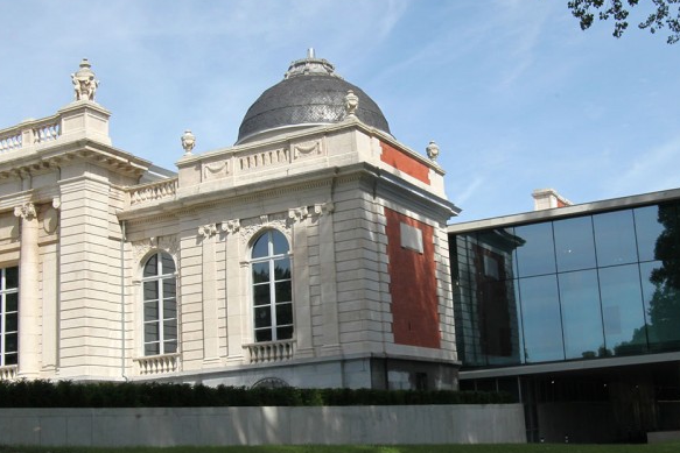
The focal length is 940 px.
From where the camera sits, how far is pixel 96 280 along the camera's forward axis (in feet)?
112

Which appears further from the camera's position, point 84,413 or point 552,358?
point 552,358

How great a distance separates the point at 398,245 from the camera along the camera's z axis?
33.2 m

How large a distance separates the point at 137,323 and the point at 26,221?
5.34 meters

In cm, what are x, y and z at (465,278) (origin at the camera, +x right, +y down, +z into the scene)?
(571, 237, 4222)

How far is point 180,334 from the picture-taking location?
34.2 m

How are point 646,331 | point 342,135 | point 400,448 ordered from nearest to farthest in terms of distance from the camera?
point 400,448 → point 342,135 → point 646,331

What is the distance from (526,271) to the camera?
40876mm

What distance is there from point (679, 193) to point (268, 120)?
16712 mm

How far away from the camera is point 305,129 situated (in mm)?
33677

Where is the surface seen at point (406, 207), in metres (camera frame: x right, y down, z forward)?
(2.44, -0.68, 34.09)

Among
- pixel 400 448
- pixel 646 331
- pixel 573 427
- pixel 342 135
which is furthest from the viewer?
pixel 573 427

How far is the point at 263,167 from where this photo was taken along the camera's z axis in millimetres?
33429

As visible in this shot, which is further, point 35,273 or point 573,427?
point 573,427

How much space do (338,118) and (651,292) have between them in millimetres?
14547

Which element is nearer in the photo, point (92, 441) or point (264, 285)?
point (92, 441)

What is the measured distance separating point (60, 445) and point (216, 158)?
1753 cm

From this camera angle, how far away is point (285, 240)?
3259 cm

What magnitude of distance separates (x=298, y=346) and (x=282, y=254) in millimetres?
3219

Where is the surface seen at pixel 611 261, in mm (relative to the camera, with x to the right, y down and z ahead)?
(11440, 1476, 38727)

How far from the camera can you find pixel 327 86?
37840 millimetres

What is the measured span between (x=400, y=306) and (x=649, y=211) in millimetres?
12421

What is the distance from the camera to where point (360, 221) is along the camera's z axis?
31.0 m
